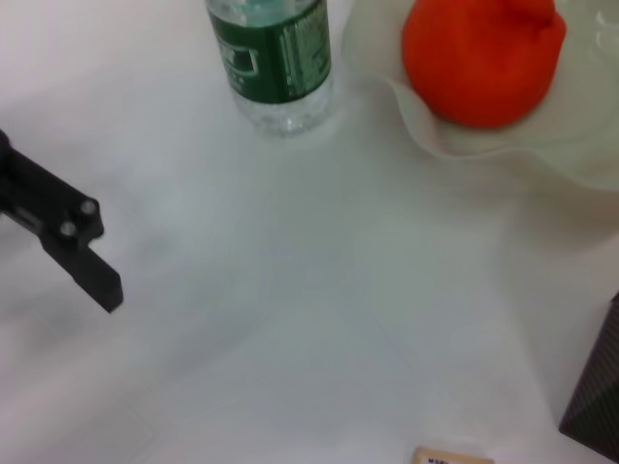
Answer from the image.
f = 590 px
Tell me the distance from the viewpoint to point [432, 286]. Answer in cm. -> 29 centimetres
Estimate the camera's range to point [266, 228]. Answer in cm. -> 32 centimetres
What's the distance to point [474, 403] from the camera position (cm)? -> 26 centimetres
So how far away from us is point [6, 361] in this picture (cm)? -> 29 centimetres
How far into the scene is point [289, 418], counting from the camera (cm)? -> 26 centimetres
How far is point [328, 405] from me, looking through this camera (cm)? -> 26 centimetres
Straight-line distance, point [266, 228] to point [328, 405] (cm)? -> 10 centimetres
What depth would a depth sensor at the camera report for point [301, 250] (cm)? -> 31 centimetres
